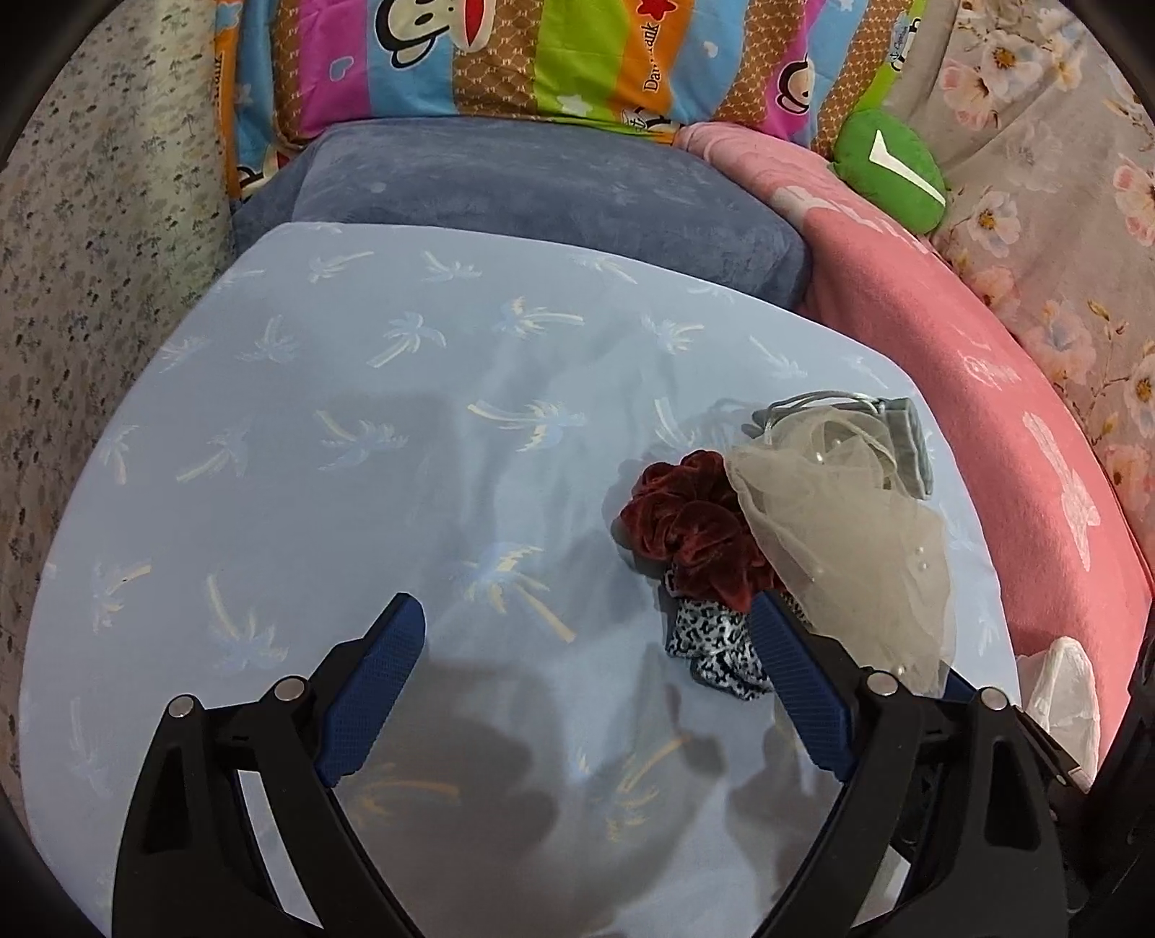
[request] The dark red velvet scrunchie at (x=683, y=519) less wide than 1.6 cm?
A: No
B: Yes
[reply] A
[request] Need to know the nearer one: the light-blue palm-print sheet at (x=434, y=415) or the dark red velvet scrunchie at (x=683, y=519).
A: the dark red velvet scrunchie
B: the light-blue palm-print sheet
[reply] A
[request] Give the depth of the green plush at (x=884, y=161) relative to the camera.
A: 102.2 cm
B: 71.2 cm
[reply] B
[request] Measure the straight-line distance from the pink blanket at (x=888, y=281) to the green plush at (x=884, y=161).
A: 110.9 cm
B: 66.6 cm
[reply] B
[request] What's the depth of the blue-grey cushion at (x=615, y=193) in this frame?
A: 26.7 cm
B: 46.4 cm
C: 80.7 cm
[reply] B
